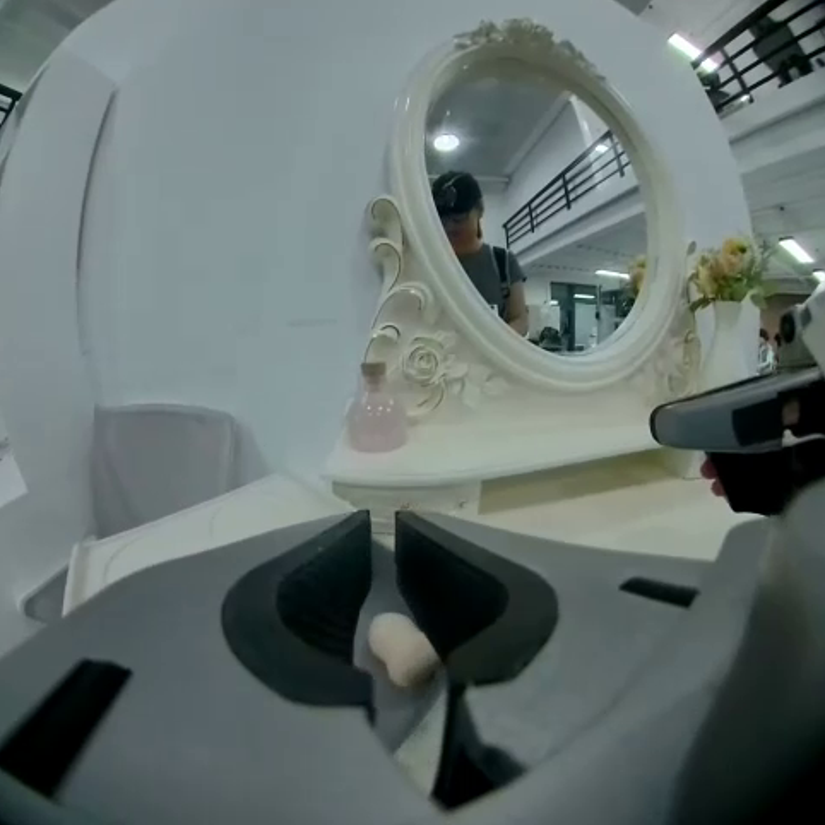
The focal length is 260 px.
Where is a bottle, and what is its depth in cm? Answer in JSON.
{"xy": [375, 416], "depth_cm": 30.6}
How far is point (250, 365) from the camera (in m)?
0.41
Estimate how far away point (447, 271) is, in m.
0.31
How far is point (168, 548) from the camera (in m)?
0.16
